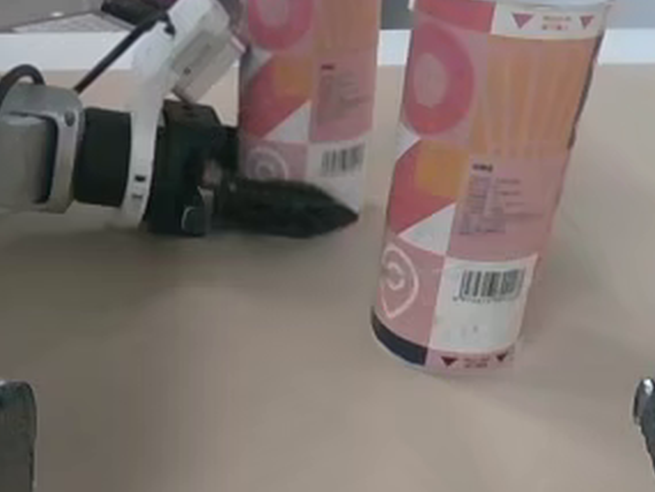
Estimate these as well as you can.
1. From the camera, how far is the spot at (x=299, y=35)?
Its depth is about 43 cm.
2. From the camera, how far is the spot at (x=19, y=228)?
Its depth is about 43 cm.
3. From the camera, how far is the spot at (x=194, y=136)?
Its depth is about 44 cm.
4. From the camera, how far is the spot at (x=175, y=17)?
Its depth is about 44 cm.
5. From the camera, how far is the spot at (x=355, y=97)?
Its depth is about 46 cm.
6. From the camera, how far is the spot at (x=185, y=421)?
Its depth is about 32 cm.
